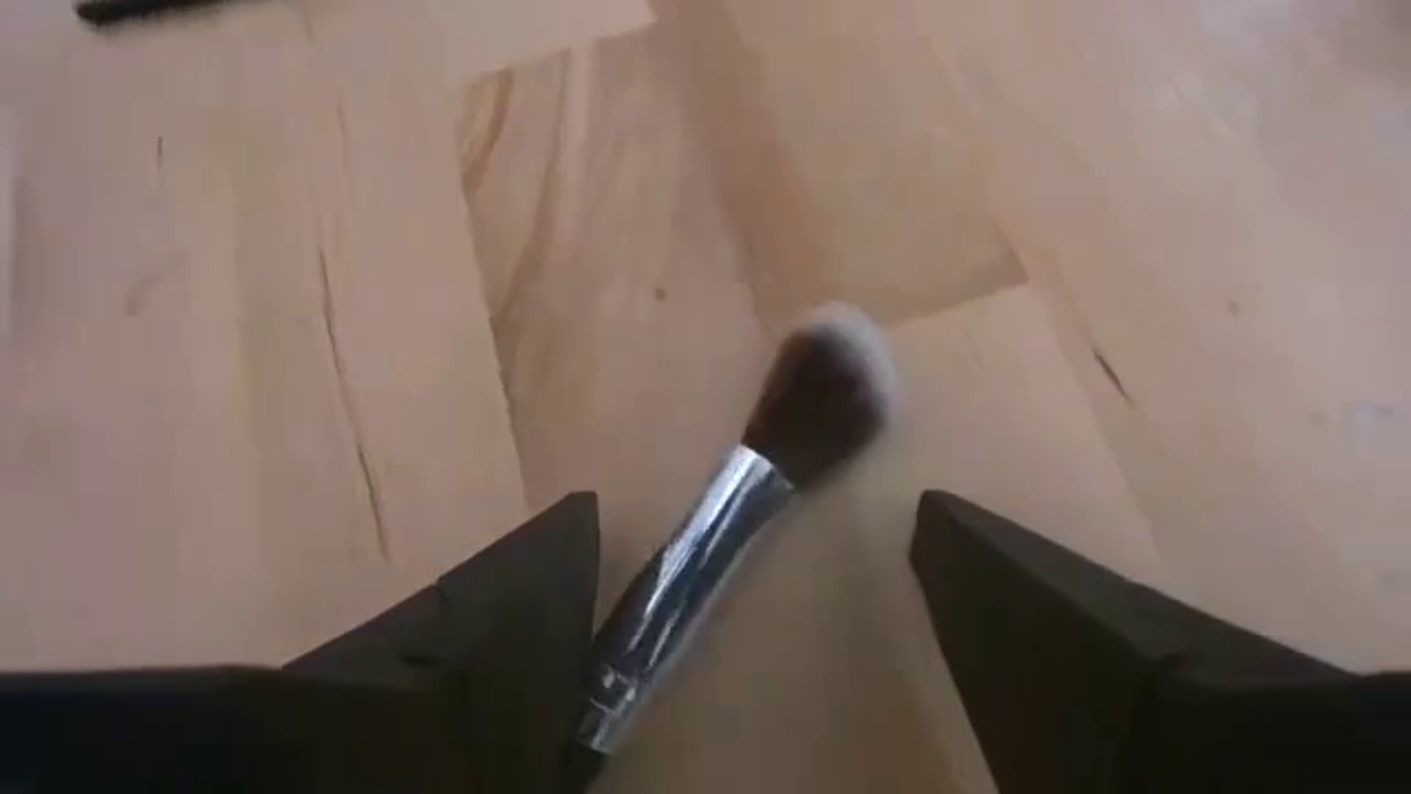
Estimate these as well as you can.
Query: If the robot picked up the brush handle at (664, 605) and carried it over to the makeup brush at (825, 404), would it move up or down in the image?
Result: up
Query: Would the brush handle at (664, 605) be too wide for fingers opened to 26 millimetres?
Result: Nope
